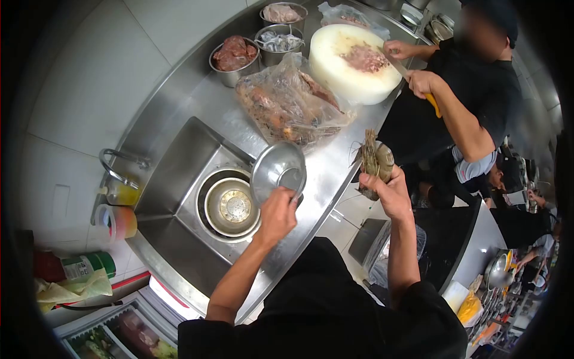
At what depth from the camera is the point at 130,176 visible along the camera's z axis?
0.458m

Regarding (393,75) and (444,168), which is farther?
(444,168)

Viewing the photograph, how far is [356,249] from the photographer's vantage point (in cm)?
115.4

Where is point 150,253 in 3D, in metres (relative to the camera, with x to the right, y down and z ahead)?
(-0.506, 0.286, 0.490)

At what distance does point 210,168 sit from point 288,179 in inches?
21.44

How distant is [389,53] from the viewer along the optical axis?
0.483 m

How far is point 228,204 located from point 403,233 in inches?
30.43

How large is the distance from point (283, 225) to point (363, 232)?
1017 mm

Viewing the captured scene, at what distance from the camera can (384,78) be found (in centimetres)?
50.0

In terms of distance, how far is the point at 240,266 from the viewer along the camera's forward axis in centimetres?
35.2

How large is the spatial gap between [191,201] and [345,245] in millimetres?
1074

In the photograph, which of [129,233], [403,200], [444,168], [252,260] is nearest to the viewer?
[403,200]

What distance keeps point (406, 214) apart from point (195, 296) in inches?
26.39

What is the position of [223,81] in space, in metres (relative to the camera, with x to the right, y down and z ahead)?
(-0.238, -0.347, 0.585)

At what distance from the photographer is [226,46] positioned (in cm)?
48.1

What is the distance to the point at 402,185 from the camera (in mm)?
263

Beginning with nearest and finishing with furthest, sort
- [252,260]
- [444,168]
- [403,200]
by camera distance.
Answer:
[403,200]
[252,260]
[444,168]

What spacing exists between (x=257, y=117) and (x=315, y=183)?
0.270 meters

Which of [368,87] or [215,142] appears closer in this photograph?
[368,87]

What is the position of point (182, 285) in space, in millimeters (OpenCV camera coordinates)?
(-370, 386, 481)

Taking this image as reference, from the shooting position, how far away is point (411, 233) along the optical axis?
0.259m

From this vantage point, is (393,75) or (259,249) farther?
(393,75)

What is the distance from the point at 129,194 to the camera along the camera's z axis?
18.65 inches
